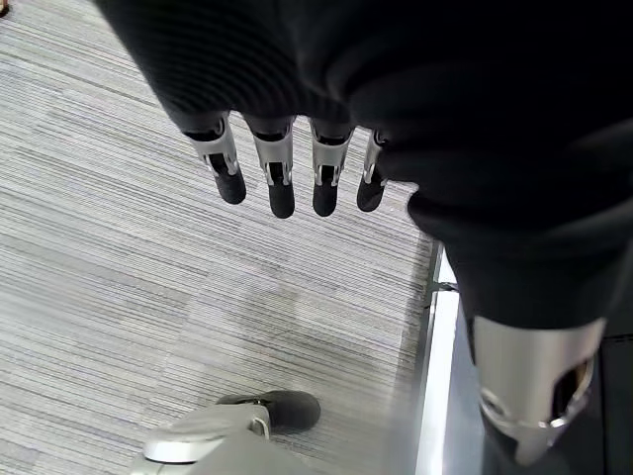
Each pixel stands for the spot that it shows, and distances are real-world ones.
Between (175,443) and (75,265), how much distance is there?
457mm

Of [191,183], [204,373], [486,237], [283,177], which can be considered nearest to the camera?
[486,237]

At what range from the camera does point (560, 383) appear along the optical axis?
2.68 inches

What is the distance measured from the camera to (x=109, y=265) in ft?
1.76

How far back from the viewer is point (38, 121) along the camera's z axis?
57.0 cm

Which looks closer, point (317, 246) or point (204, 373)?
point (204, 373)

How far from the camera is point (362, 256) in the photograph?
0.62m

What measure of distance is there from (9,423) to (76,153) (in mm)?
455

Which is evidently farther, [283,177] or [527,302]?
[283,177]

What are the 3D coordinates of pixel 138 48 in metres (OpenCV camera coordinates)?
(-0.042, -0.047, 0.071)

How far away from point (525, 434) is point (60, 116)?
0.80 meters

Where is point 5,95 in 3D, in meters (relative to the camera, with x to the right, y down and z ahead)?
(-0.595, -0.299, 0.569)

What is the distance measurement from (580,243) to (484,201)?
1.8 cm

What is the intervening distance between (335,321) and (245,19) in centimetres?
55.0

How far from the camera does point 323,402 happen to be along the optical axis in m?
0.55

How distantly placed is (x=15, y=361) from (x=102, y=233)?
237 millimetres

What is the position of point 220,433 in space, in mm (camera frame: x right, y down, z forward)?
(-79, 137, 238)

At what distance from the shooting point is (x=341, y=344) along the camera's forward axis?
57.5 cm

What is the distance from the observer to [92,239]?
0.54m

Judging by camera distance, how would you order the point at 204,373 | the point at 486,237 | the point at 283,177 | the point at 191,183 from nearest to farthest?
the point at 486,237 < the point at 283,177 < the point at 204,373 < the point at 191,183

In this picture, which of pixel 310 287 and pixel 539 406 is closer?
pixel 539 406

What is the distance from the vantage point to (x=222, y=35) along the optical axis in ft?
0.21

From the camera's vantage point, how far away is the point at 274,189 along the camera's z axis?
191mm
